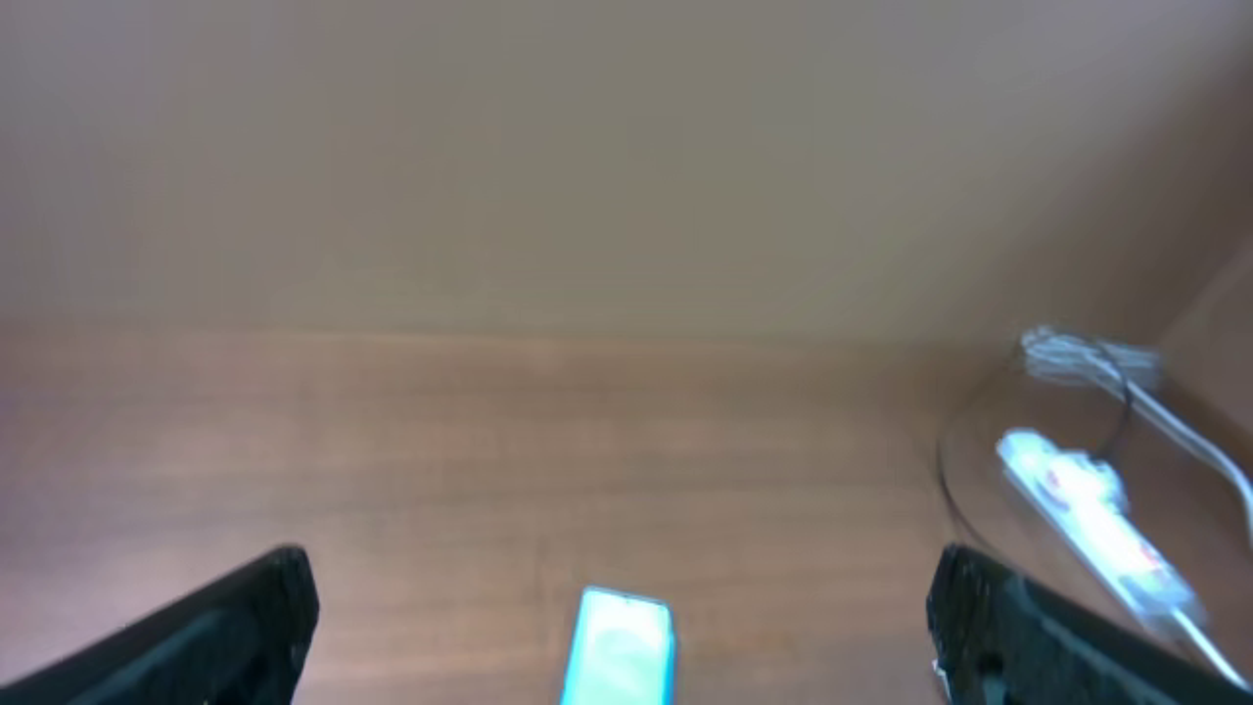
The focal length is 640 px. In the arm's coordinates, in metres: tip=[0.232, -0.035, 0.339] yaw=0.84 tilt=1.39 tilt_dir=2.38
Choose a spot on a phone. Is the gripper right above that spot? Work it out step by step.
Phone: at (623, 647)
Spot straight below the gripper: below the picture
Offset right in the picture ≈ 0.059 m
Offset up in the picture ≈ 0.182 m
Picture right, in the arm's axes = (cos(yaw), sin(yaw)) = (cos(0.84), sin(0.84)) = (0.667, 0.745)
Picture up, in the arm's axes = (-sin(yaw), cos(yaw)) = (-0.745, 0.667)
Move = offset right × picture right + offset up × picture up = 0.059 × (0.667, 0.745) + 0.182 × (-0.745, 0.667) = (-0.096, 0.165) m
Goal = tip + move = (0.232, -0.035) + (-0.096, 0.165) = (0.136, 0.130) m
Distance to move = √((-0.096)² + 0.165²) = 0.191 m
Lined up (within 0.02 m)? 0.191 ≥ 0.02, so no
